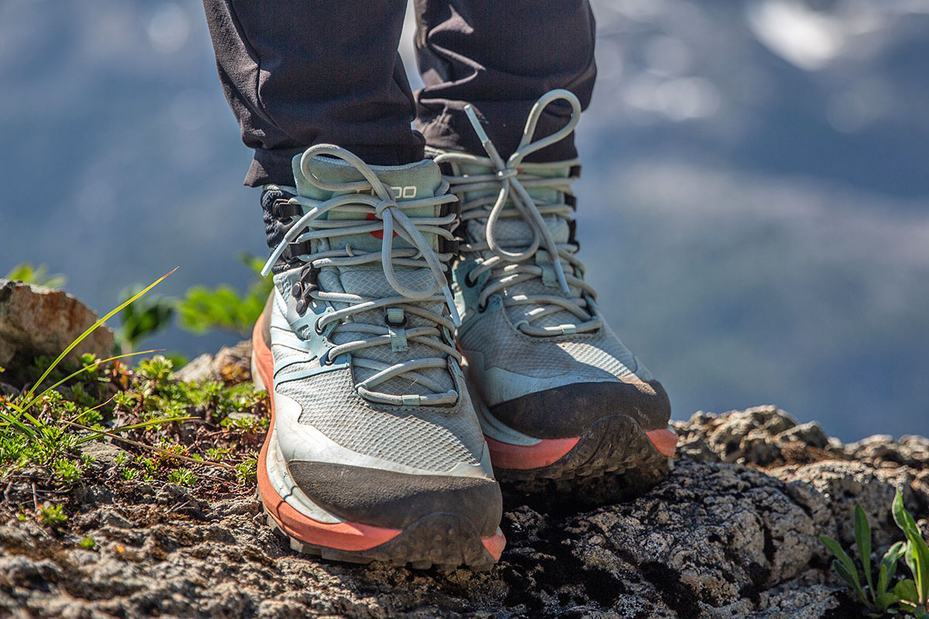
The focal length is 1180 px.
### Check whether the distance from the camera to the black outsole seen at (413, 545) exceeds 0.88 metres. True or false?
false

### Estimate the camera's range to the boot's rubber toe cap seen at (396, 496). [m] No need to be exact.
0.51 metres

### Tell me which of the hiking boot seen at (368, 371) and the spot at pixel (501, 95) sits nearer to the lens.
the hiking boot seen at (368, 371)

